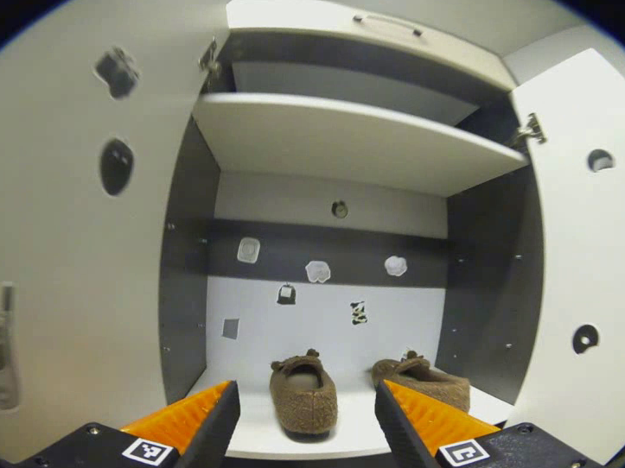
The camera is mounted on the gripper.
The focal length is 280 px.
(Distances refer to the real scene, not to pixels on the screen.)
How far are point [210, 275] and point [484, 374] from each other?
20.3 in.

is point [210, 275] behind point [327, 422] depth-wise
Yes.

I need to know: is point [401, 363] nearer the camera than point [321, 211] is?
Yes.

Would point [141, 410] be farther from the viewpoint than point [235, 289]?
No.

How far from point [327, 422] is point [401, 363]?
6.3 in.

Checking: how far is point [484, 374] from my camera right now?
13.2 in.

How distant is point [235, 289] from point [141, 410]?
12.7 in.

